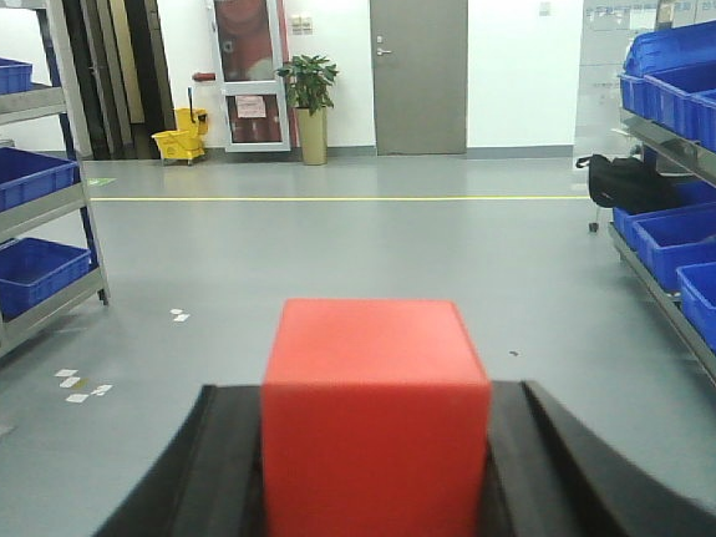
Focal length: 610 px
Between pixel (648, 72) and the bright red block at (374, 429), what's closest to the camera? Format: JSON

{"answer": "bright red block at (374, 429)"}

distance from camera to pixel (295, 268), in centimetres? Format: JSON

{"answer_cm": 302.2}

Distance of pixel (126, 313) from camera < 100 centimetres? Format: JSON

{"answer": false}

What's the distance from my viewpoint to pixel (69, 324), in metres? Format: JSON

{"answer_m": 2.590}

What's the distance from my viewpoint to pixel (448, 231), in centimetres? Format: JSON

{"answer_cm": 340.9}

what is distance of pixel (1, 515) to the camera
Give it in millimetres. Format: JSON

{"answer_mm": 1569}

